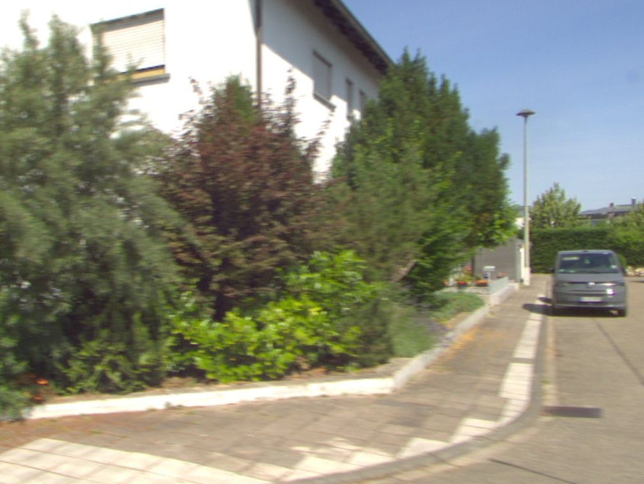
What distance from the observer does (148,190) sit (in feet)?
18.1

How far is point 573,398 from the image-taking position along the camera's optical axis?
780 centimetres

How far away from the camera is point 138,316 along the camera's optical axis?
621 centimetres

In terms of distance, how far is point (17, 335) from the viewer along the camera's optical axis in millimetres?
5371

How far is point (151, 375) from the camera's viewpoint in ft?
21.3

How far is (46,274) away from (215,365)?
2324 mm

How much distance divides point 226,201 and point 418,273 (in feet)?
16.0

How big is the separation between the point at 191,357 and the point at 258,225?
66.9 inches

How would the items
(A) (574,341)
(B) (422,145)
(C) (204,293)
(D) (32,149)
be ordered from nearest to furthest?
(D) (32,149)
(C) (204,293)
(B) (422,145)
(A) (574,341)

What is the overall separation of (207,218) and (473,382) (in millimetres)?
3937

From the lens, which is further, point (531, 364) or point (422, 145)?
point (422, 145)

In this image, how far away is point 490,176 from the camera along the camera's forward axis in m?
12.4

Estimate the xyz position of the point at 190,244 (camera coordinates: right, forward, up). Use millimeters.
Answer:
(-1380, 6585, -26)

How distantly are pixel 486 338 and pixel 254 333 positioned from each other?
724 centimetres

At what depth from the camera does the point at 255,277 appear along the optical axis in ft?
25.4

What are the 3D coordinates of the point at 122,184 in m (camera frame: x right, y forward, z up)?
(-1.94, 6.03, 0.54)

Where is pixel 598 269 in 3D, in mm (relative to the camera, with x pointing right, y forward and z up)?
(8517, 21572, -845)

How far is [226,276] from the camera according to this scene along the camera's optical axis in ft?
23.7

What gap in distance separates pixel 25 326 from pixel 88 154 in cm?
158

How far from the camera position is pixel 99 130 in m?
5.51

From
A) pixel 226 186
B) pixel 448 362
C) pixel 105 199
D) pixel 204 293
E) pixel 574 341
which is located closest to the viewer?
pixel 105 199

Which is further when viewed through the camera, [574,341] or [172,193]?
[574,341]

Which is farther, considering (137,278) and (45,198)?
(137,278)
